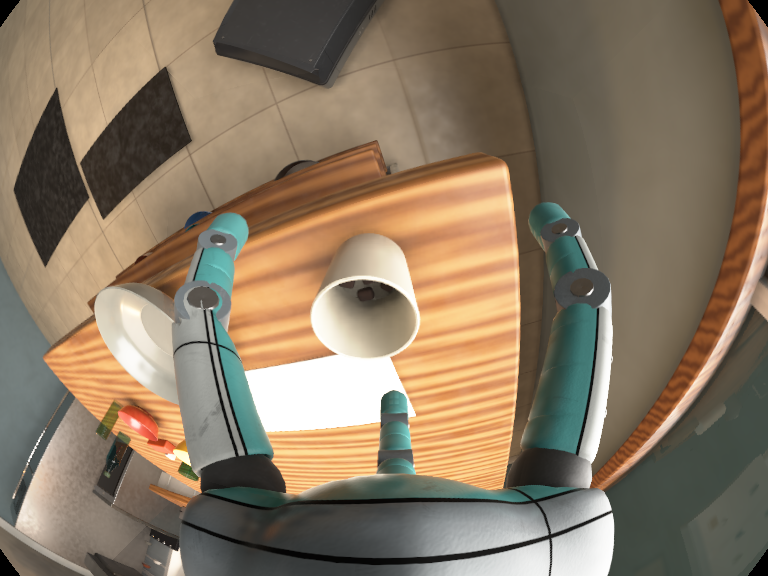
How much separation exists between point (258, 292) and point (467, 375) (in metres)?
0.306

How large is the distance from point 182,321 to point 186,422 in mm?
27

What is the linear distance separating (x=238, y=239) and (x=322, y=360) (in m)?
0.282

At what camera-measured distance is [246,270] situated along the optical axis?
0.288 m

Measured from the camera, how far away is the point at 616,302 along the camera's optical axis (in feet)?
2.370

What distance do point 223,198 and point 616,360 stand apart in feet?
5.879

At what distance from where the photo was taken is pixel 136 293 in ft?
0.768

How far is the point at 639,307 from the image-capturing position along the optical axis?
1.954 ft

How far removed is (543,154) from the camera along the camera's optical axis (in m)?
0.949

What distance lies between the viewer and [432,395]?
1.342 feet

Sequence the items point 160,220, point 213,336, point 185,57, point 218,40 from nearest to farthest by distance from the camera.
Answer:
point 213,336, point 218,40, point 185,57, point 160,220

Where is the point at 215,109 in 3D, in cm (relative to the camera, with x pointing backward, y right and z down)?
(-89.2, -73.7, -78.1)

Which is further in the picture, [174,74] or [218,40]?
[174,74]

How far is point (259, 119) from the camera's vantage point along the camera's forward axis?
942mm

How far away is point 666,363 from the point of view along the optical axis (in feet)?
1.564

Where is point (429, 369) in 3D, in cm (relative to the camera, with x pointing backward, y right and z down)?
(-37.4, 6.3, 11.3)

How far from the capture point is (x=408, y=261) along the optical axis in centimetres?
28.4

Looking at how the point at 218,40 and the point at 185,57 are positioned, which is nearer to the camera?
the point at 218,40

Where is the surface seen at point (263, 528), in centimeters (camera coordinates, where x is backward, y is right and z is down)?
(-2.4, -1.6, 3.1)

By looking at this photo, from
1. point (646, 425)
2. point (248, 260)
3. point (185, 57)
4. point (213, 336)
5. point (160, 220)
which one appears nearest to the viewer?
point (213, 336)

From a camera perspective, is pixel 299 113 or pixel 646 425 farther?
pixel 299 113

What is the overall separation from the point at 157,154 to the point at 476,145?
1506 mm

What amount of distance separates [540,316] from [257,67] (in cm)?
194.8
